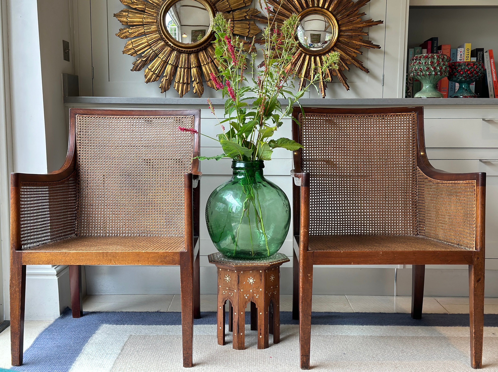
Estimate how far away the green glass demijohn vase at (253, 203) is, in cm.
137.1
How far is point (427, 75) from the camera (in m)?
2.000
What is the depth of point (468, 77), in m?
2.107
